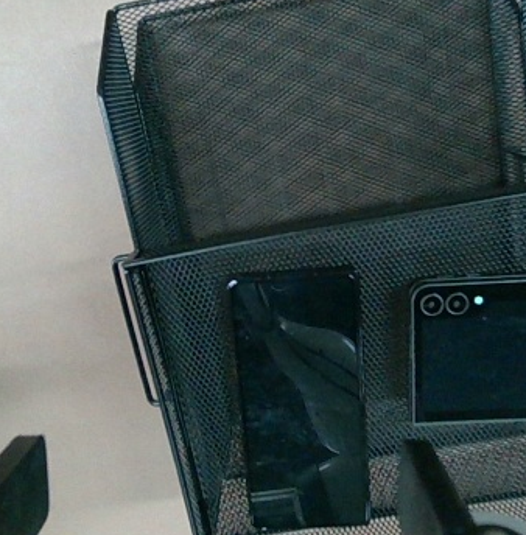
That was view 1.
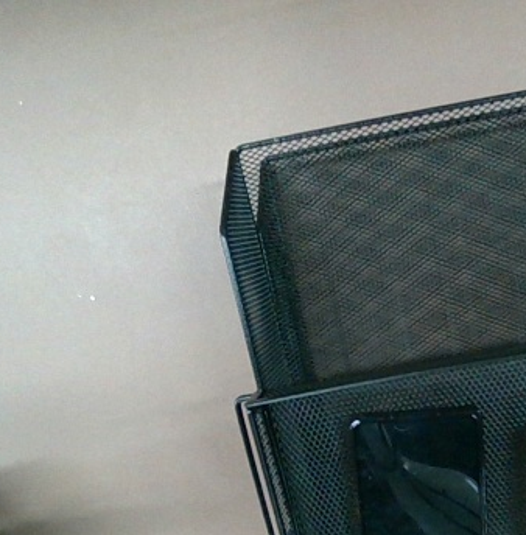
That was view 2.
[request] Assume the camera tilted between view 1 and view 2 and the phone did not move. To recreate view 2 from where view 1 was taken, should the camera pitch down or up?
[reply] up
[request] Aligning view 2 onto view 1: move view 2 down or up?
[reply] up
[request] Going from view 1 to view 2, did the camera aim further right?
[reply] no
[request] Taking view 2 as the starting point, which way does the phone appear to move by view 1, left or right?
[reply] left
